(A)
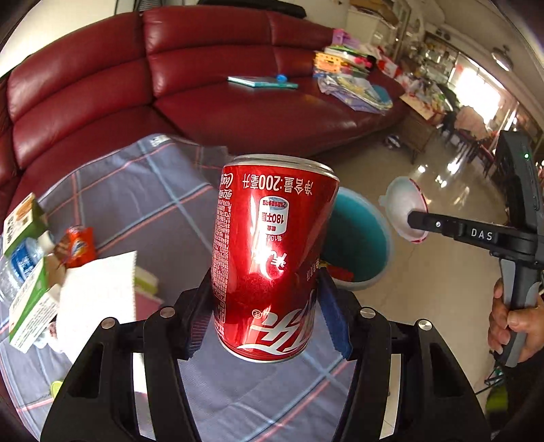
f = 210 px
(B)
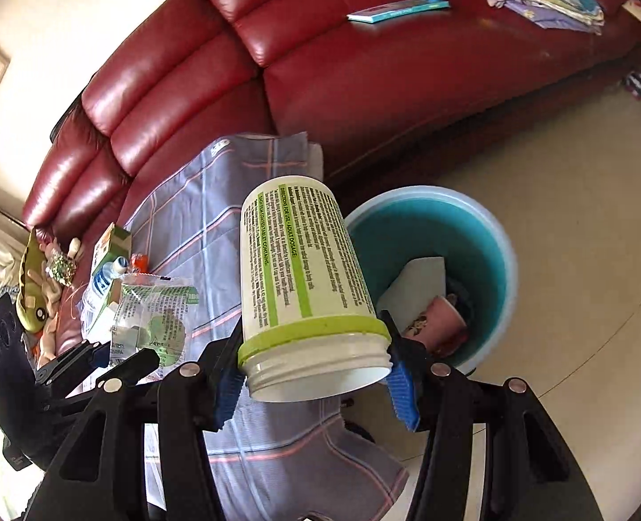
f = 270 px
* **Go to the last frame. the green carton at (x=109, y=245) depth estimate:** 44 cm
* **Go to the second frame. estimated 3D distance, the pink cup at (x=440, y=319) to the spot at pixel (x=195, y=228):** 40 cm
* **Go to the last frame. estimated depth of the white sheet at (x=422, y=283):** 44 cm
